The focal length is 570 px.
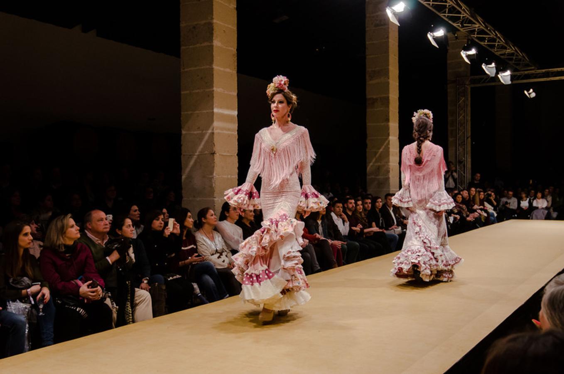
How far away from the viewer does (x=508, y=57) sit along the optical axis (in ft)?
44.2

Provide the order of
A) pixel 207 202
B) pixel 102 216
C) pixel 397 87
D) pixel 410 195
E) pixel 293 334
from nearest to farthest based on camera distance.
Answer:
pixel 293 334, pixel 102 216, pixel 410 195, pixel 207 202, pixel 397 87

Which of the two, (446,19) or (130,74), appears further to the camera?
(446,19)

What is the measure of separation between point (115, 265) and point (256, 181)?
6.94 metres

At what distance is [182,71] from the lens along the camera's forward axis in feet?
20.1

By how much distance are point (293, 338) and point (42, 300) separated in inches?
56.1

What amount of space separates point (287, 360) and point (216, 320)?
0.91 metres

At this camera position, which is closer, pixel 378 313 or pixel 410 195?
pixel 378 313

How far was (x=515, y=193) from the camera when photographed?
1282 centimetres

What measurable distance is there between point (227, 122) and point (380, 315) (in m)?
3.22

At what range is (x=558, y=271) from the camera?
4855 millimetres

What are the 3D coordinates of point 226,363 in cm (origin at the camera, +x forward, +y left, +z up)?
(263, 26, -82)

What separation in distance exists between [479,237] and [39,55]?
6.14m

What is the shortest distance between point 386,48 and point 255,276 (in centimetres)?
700

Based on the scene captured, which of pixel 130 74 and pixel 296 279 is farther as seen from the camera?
pixel 130 74

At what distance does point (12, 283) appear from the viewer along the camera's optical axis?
3143 mm

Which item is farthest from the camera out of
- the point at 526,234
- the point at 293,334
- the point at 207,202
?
the point at 526,234

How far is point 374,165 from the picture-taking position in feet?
32.2

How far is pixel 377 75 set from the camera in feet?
31.6

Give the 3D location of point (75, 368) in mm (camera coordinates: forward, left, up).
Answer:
(2594, 941, -827)

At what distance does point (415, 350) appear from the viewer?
2775 mm

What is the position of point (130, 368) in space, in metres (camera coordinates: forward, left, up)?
(2.59, 0.69, -0.82)

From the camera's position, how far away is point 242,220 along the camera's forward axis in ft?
17.4
